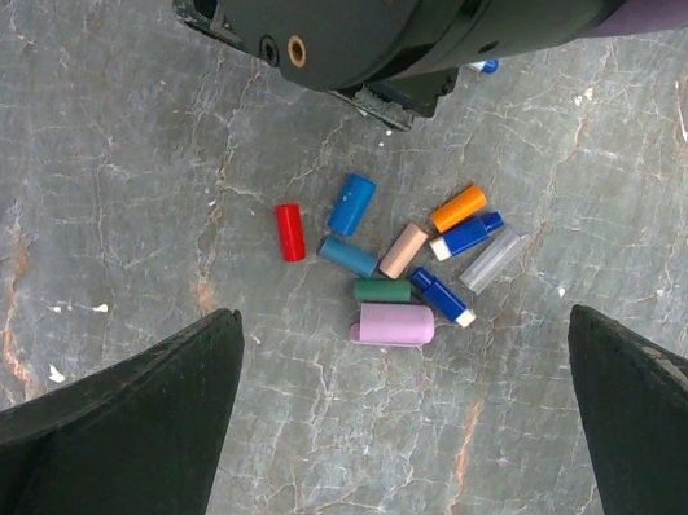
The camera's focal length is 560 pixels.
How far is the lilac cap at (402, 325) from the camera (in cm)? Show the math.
Physical size ≈ 4.1 cm
Endpoints: (358, 324), (434, 326)
Size in the image = √((434 − 358)² + (326 − 324)²) = 76 px
Distance from the camera = focal length × physical size / size in the image = 560 × 4.1 / 76 = 30.2 cm
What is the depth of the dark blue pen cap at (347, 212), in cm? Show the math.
Physical size ≈ 3.2 cm
Endpoints: (338, 234), (364, 177)
Size in the image = √((364 − 338)² + (234 − 177)²) = 63 px
Distance from the camera = focal length × physical size / size in the image = 560 × 3.2 / 63 = 28.4 cm
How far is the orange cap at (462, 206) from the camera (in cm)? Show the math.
Physical size ≈ 3.1 cm
Endpoints: (435, 226), (482, 192)
Size in the image = √((482 − 435)² + (226 − 192)²) = 58 px
Distance from the camera = focal length × physical size / size in the image = 560 × 3.1 / 58 = 29.9 cm
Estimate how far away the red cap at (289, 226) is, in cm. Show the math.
Physical size ≈ 3.0 cm
Endpoints: (286, 205), (296, 261)
Size in the image = √((296 − 286)² + (261 − 205)²) = 57 px
Distance from the camera = focal length × physical size / size in the image = 560 × 3.0 / 57 = 29.5 cm
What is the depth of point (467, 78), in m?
0.298
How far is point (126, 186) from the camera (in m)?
0.296
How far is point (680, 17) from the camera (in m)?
0.105
